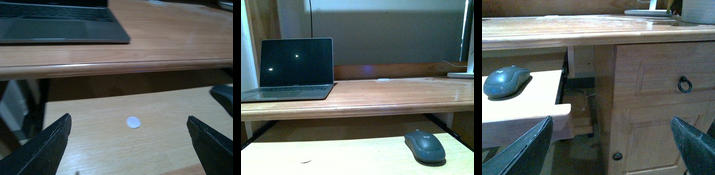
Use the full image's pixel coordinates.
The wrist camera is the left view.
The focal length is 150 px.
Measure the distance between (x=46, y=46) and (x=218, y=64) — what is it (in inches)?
14.14

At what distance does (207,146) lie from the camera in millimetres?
81

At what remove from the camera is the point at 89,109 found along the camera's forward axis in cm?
27.7

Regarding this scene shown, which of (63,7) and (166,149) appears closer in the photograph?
(166,149)

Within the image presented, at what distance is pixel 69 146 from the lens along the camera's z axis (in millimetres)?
219

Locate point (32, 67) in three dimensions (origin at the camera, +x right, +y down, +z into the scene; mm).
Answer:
(-134, -35, 231)

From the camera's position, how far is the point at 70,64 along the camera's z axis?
24.2 cm

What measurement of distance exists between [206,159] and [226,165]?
12 mm

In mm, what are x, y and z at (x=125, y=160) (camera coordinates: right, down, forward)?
(14, 104, 213)

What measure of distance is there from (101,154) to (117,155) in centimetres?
2.4

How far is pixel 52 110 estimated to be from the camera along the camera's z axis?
265 millimetres

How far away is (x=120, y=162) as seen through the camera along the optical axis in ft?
0.688

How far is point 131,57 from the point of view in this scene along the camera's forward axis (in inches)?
10.85

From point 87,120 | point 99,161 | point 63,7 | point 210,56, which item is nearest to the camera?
point 99,161

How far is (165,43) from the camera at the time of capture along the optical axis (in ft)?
1.116

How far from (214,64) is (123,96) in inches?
8.26

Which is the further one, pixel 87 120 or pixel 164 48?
pixel 164 48
